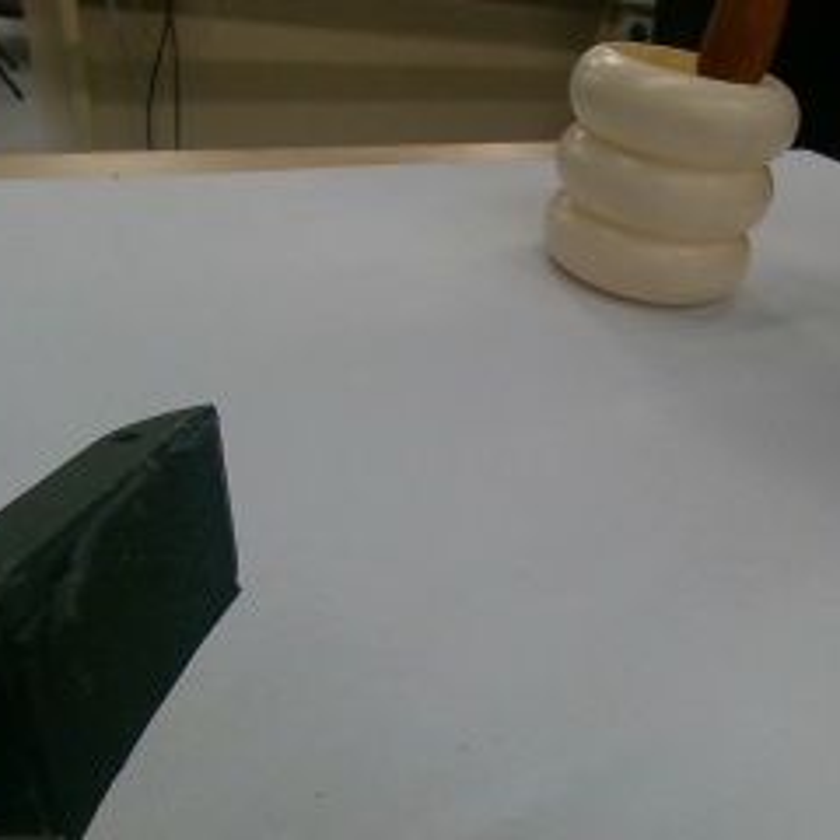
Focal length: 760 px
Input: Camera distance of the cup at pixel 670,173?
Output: 32.2 centimetres
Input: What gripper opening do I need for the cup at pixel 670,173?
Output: 9.7 centimetres
